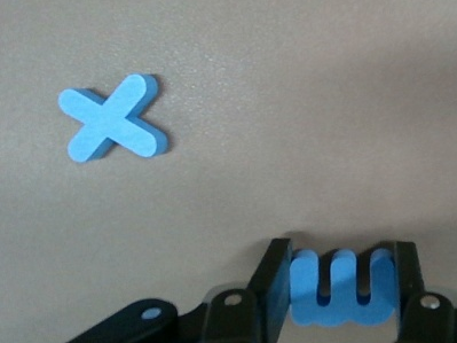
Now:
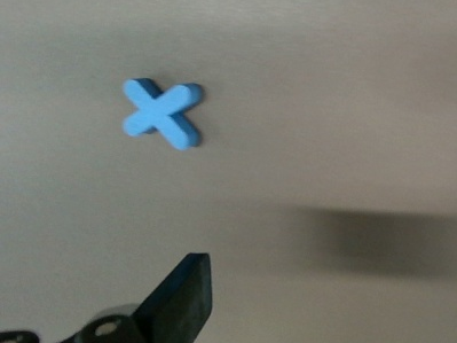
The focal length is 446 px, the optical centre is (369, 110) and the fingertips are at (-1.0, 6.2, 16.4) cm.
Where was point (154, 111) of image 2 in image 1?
[104, 120]
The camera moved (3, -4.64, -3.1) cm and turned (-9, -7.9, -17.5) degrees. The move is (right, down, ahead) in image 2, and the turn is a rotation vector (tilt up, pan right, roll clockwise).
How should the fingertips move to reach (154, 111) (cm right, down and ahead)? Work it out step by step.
In image 1: (104, 120)
Lens distortion: small
With the camera's turn undone = (104, 120) rotated by (9, 7.9, 17.5) degrees = (195, -16)
Shift in y = -16 - 111 = -127 px
Pixels from centre = -16 - 110 = -126 px
Depth = (focal length × move down - pixels from centre × move ahead) / shift = (446 × (-4.64) - (-126) × (-3.1)) / (-127) = (-2069.44 - 390.6) / (-127) = -2460.04 / (-127) = 19.4 cm
Right of the camera ≈ -9.5 cm
Down from the camera ≈ 0.1 cm
From the fingertips = (right, down, depth) - fingertips = (-9.5, 0.1, 19.4) - (-1.0, 6.2, 16.4) = (-8.5, -6.1, 3.0) cm
If I closed now, would that point be between the fingertips? no
